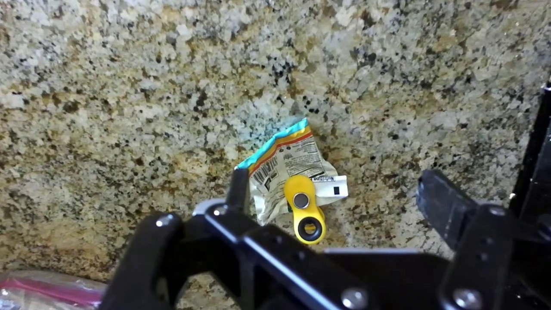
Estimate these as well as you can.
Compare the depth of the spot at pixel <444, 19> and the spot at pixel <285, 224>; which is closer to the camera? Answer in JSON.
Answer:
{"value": "spot at pixel <444, 19>"}
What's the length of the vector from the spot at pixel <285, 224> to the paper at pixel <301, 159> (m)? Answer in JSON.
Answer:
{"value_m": 0.090}
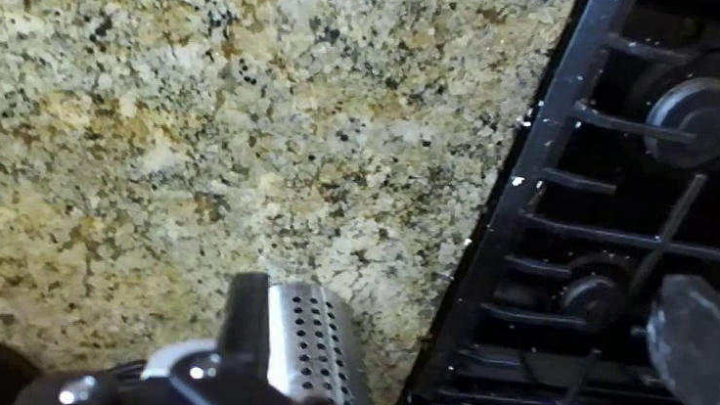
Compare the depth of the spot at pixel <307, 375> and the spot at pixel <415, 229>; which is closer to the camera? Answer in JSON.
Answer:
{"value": "spot at pixel <307, 375>"}
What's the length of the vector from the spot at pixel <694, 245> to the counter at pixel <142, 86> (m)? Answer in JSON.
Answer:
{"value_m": 0.513}
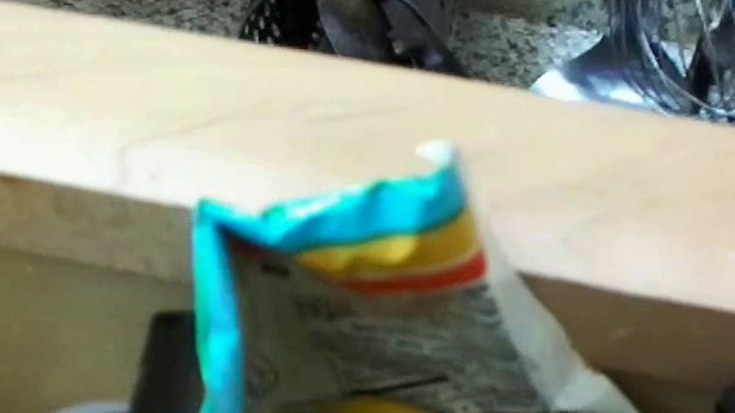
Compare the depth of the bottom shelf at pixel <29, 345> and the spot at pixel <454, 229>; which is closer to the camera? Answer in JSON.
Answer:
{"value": "spot at pixel <454, 229>"}
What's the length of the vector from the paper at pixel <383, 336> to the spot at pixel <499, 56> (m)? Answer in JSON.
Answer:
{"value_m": 0.546}
